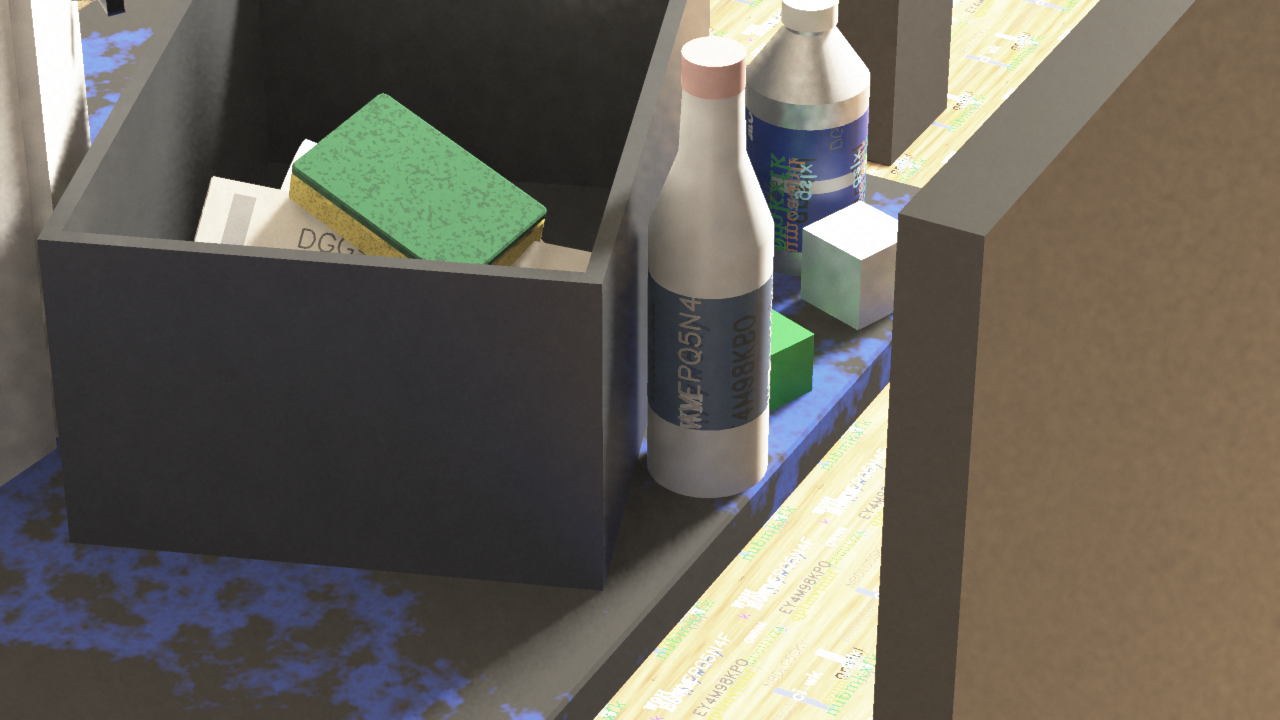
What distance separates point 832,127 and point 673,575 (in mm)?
302

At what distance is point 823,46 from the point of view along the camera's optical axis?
1.795 m

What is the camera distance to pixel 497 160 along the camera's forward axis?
1925 millimetres

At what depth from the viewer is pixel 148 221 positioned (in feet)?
5.583

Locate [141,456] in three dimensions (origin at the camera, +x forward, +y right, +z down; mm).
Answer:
(1608, -235, 46)

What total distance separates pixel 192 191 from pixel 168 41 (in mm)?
100

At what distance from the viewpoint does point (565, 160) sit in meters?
1.918

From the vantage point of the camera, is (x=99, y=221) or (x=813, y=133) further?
(x=813, y=133)

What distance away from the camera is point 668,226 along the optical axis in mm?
1606

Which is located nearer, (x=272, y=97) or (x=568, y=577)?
(x=568, y=577)

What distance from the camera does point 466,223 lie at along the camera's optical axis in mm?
1646

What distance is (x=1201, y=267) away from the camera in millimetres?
876

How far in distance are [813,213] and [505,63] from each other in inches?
7.80

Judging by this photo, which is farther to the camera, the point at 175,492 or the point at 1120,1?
the point at 175,492

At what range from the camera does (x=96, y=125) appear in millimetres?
1990

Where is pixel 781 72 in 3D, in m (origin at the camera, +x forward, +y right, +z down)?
(1.797, 0.075, -0.152)

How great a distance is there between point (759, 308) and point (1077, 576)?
2.575 feet
